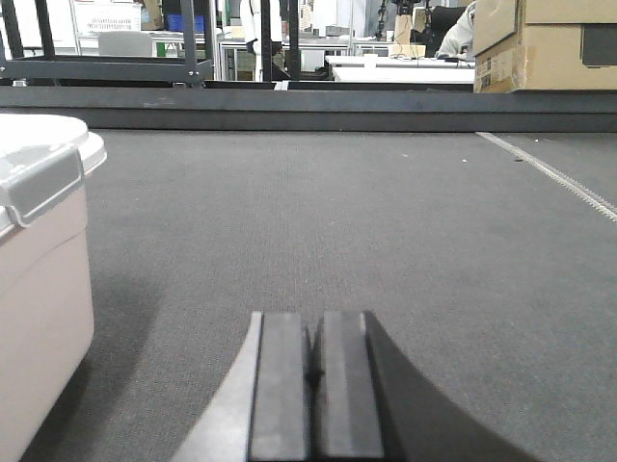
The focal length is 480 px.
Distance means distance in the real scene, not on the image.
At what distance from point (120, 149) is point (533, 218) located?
0.670 m

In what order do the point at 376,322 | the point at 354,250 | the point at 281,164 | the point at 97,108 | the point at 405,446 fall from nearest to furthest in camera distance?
1. the point at 405,446
2. the point at 376,322
3. the point at 354,250
4. the point at 281,164
5. the point at 97,108

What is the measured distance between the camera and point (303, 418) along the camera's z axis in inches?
3.07

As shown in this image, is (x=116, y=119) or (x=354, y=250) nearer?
(x=354, y=250)

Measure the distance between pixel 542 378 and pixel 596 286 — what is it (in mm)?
153

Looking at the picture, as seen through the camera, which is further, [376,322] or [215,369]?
[215,369]

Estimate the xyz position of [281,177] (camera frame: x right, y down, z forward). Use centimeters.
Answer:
(-3.8, -5.7, 70.5)

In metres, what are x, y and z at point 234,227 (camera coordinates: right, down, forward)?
(-0.083, 0.013, 0.537)

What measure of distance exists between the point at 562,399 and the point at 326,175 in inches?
18.42

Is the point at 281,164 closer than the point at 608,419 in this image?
No

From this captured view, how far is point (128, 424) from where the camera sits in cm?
27.6

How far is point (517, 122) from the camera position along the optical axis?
1.026 m

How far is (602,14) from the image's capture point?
38.15 inches

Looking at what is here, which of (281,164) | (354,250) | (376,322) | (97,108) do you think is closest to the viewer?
(376,322)

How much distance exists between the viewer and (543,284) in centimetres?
42.7

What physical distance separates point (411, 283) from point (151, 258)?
24.9 centimetres

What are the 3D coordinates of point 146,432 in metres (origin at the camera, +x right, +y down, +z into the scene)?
(-0.091, 0.122, 0.270)

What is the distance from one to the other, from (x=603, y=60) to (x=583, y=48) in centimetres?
5.3

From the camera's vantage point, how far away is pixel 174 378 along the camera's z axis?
0.310 meters

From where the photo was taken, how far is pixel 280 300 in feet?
1.298

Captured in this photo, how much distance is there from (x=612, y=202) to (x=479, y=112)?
0.455 meters

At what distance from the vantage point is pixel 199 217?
56.4cm

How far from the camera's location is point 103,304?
392 mm
